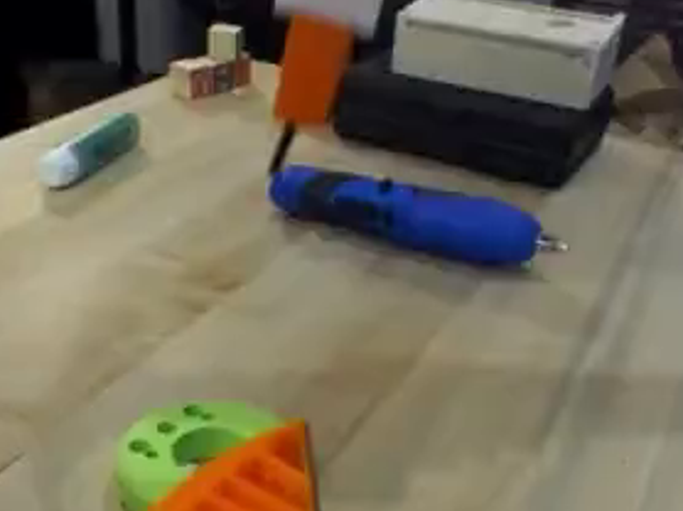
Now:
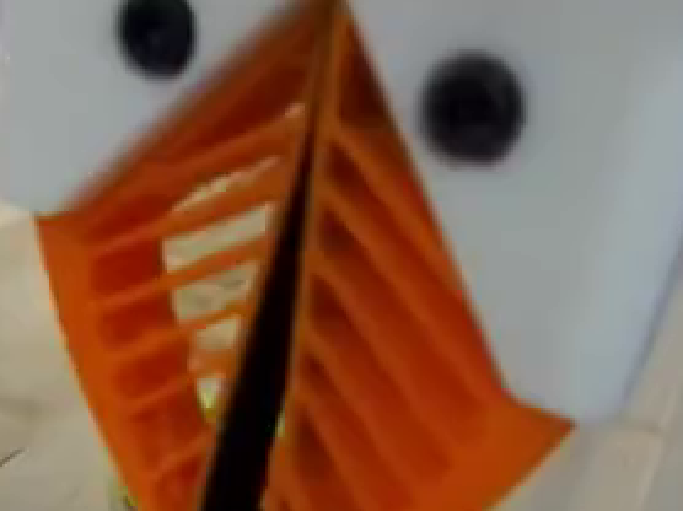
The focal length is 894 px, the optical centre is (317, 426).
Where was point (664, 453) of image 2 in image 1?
[662, 452]
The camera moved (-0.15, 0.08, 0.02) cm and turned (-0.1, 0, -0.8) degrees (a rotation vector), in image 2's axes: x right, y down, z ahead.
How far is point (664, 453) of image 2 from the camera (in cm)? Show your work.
Match in image 1: (662, 452)
Lens distortion: small
Corrected for the turn = (662, 452) rotated by (0.1, 0, 0.8) degrees = (662, 455)
Parallax in x = 662 - 664 = -2 px, too small to triangulate
Depth by eye ≈ 48.3 cm
